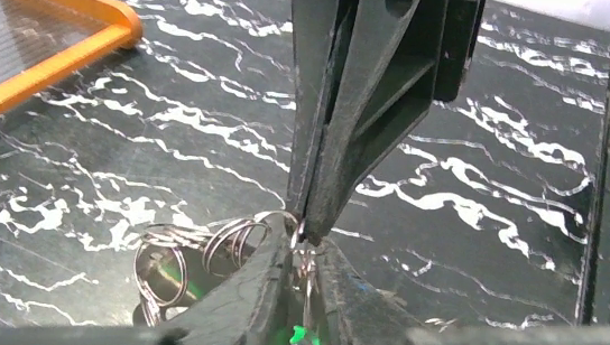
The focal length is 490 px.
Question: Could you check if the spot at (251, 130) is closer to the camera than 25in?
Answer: Yes.

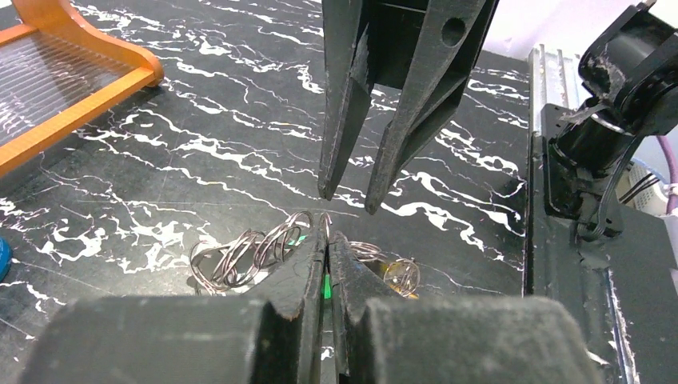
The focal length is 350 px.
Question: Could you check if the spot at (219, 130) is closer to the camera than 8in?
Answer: No.

